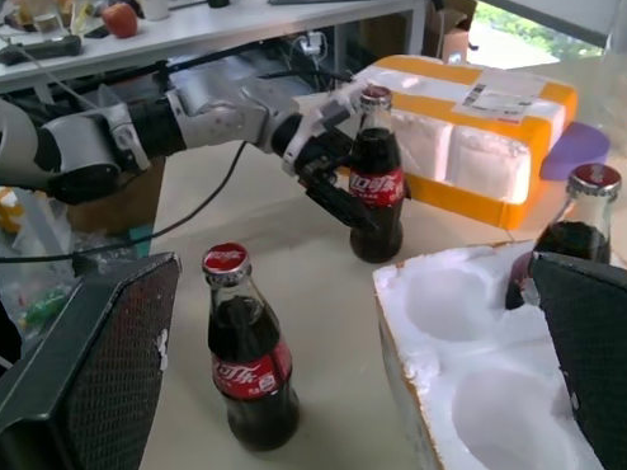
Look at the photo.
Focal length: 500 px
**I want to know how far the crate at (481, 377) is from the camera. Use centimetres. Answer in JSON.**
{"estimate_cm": 30.3}

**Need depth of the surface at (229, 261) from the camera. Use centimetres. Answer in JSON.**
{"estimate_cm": 28.6}

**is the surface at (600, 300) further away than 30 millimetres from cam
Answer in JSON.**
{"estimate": true}

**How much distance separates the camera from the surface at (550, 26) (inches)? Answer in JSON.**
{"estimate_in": 43.3}

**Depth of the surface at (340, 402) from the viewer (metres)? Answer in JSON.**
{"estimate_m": 0.391}

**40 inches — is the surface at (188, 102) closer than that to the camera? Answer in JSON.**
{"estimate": true}

